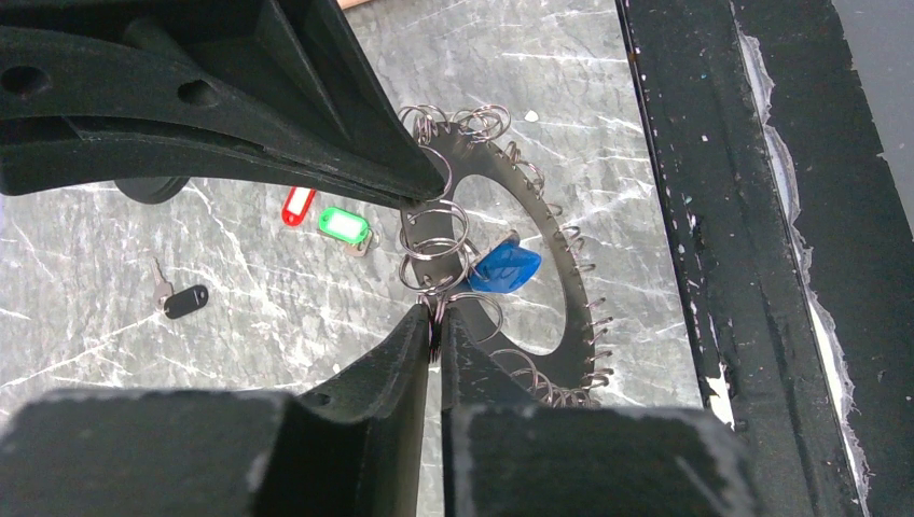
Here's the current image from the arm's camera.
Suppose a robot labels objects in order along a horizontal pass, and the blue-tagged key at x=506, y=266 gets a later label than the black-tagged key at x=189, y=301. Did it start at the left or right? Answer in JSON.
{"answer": "left"}
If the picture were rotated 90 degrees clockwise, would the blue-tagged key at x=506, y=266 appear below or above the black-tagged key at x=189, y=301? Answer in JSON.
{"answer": "below"}
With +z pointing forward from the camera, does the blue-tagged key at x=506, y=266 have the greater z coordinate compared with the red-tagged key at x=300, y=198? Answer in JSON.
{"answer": "no"}
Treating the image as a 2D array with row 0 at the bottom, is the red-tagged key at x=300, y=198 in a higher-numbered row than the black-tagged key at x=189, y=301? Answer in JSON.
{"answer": "yes"}
